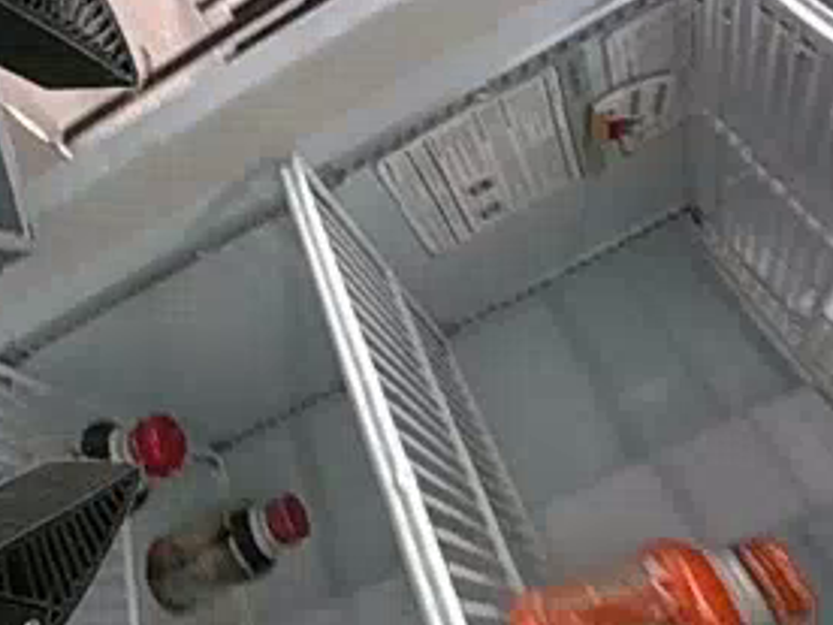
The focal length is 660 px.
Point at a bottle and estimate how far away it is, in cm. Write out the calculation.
Position in the image: (692, 590)
Endpoints: (556, 585), (807, 585)
Apparent span = 807 - 556 = 251 px
Physical span ~ 10.8 cm
Depth = focal length * physical span / apparent span = 660 * 10.8 / 251 = 28.4 cm
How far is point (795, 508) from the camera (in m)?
0.52
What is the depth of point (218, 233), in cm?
46.9
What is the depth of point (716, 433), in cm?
55.6
